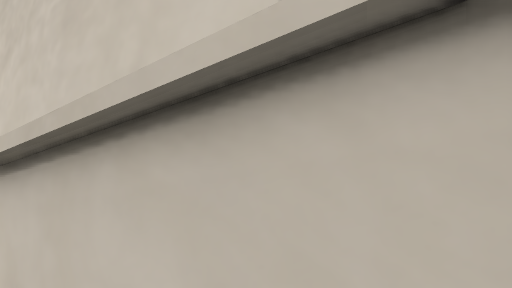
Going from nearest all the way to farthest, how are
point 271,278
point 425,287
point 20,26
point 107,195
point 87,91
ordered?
point 425,287 < point 271,278 < point 107,195 < point 87,91 < point 20,26

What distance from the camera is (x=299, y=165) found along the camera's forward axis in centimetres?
30.5

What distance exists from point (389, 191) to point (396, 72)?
0.123 metres

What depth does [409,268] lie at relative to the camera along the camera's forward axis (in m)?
0.241

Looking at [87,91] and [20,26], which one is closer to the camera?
[87,91]

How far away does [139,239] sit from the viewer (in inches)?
16.65

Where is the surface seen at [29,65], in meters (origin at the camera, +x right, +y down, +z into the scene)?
(-0.644, -0.223, 0.726)

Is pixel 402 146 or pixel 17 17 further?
pixel 17 17

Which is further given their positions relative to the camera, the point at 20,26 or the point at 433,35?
the point at 20,26

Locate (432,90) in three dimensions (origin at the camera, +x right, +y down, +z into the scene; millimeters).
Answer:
(172, -52, 248)

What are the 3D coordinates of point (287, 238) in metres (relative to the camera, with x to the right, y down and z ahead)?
(0.037, 0.111, 0.301)

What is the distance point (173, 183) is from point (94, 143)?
0.791 ft

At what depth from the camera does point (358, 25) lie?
26.5 centimetres

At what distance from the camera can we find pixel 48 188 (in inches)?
23.23

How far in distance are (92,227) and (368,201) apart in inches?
19.52

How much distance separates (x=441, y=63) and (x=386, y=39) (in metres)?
0.059

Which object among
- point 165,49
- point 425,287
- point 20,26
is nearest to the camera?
point 425,287

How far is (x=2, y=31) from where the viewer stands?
870 mm

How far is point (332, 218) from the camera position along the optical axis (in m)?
0.279

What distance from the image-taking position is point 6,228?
2.208 ft

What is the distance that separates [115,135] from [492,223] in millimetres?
549

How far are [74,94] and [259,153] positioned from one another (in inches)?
19.84

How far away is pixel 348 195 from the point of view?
27.4 cm
